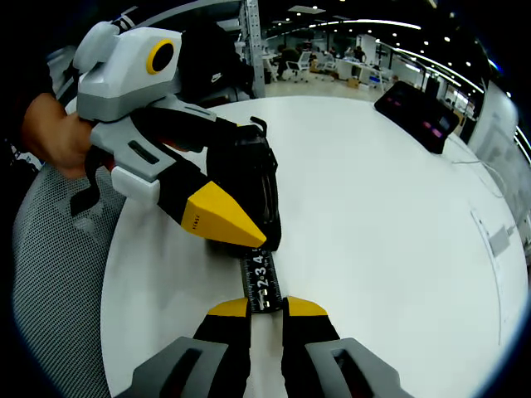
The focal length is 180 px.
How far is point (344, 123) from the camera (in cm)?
29.9
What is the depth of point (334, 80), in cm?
309.6
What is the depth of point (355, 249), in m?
0.149
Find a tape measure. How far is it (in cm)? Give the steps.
Position in the image: (259, 274)
Endpoints: (244, 284), (277, 277)
Size in the image = √((277 - 244)² + (284 - 277)²) = 34 px
Real size ≈ 2.5 cm
Distance = focal length · real size / size in the image = 180 · 2.5 / 34 = 13.2 cm
